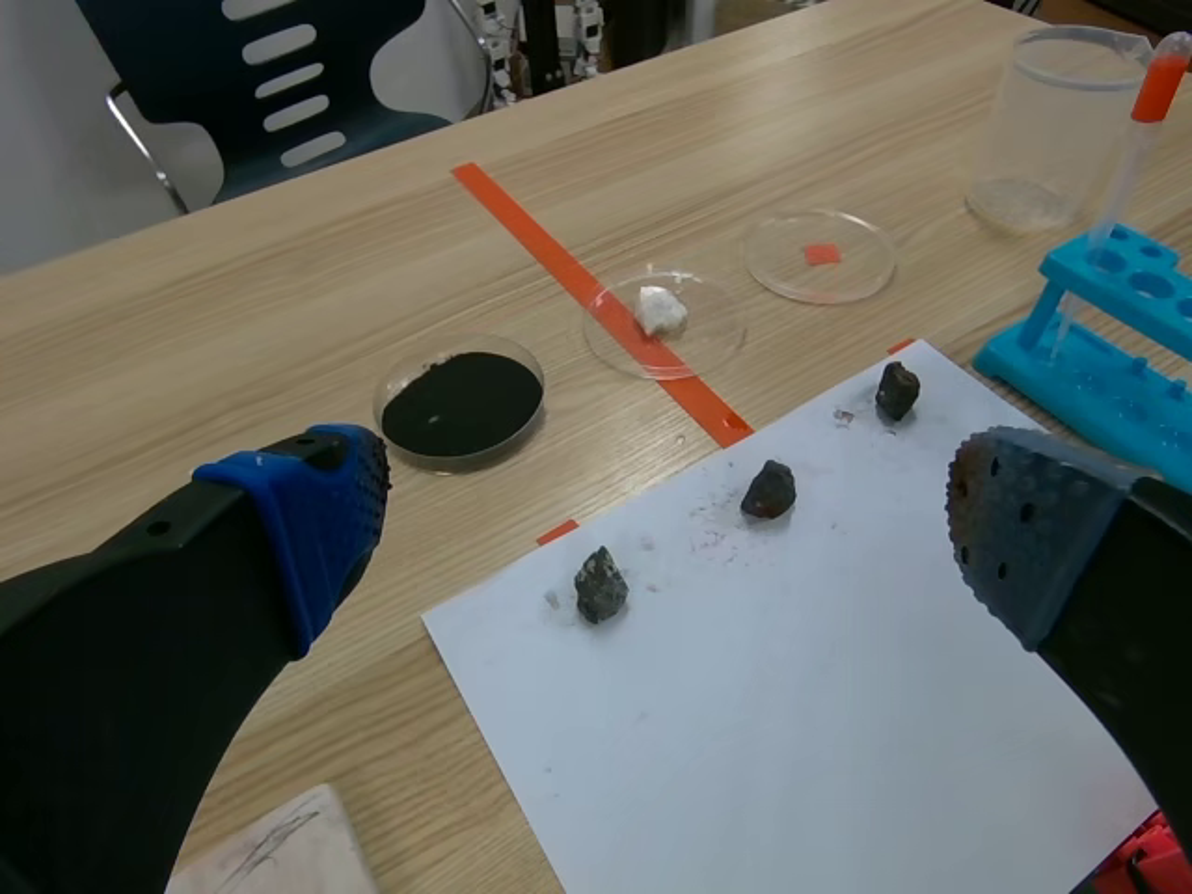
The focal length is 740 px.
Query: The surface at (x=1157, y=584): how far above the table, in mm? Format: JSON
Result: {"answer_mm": 209}
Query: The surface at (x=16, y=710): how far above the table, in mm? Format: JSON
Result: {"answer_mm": 224}
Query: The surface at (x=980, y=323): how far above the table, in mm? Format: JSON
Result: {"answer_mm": 0}
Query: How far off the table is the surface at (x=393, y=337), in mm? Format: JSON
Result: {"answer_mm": 0}
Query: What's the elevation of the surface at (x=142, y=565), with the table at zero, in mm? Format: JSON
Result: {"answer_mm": 221}
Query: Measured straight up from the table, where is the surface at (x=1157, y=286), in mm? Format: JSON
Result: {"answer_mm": 70}
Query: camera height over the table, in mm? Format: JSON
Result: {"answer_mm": 278}
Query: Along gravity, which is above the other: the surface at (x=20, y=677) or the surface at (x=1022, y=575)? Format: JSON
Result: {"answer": "surface at (x=20, y=677)"}
